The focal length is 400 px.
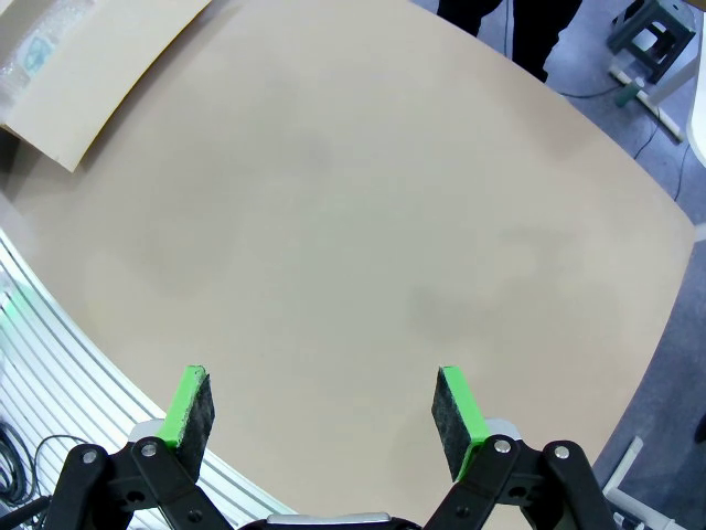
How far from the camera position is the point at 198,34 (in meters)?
0.441

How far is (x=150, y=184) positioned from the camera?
0.411m

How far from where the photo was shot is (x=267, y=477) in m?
0.377

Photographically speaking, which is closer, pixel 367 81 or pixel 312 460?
pixel 312 460

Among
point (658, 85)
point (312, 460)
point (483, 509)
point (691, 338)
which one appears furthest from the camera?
point (658, 85)

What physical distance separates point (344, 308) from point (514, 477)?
320 mm

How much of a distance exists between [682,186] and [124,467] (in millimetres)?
2139

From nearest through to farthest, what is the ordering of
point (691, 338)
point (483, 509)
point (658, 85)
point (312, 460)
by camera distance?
1. point (483, 509)
2. point (312, 460)
3. point (691, 338)
4. point (658, 85)

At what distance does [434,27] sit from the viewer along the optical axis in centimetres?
45.5

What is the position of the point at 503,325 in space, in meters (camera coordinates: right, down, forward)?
(0.158, 0.055, 0.400)

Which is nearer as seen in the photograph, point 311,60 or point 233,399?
point 233,399

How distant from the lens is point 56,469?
372 millimetres

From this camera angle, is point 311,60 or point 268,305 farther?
point 311,60

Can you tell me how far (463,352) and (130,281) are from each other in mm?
370

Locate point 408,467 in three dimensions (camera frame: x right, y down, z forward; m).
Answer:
(0.057, 0.201, 0.378)

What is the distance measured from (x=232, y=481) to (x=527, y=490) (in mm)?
384

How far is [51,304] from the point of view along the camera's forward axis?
1.327 feet

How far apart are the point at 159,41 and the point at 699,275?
1.999 metres

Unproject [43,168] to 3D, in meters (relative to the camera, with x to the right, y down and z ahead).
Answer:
(-0.435, -0.146, 0.429)

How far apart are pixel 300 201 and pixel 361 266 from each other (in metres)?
0.094

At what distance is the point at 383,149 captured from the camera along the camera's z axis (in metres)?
0.425

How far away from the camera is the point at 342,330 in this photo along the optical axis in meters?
0.398

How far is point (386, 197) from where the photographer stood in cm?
41.7
